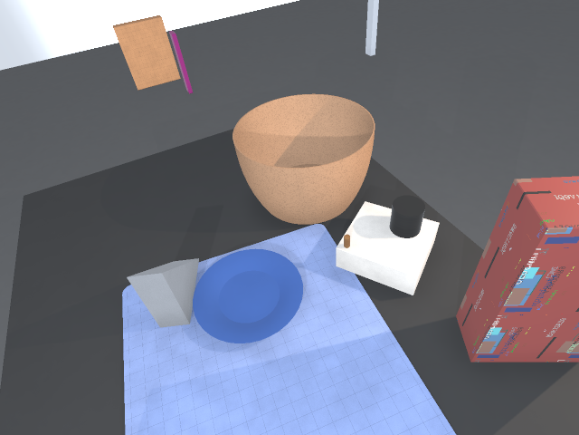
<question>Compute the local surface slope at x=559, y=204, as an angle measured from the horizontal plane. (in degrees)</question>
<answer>0</answer>
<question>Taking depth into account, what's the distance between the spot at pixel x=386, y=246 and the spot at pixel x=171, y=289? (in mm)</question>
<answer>304</answer>
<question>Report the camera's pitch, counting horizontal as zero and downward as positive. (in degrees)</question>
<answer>44</answer>
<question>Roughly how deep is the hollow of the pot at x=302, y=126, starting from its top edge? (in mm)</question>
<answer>140</answer>
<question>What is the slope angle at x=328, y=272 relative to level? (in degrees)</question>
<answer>0</answer>
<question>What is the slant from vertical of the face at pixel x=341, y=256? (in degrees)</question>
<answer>0</answer>
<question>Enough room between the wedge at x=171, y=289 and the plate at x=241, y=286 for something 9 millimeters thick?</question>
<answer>no</answer>
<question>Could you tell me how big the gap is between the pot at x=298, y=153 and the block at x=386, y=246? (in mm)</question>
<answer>22</answer>
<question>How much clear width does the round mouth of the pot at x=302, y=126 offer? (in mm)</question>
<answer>231</answer>
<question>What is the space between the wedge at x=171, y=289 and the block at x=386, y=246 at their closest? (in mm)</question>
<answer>222</answer>
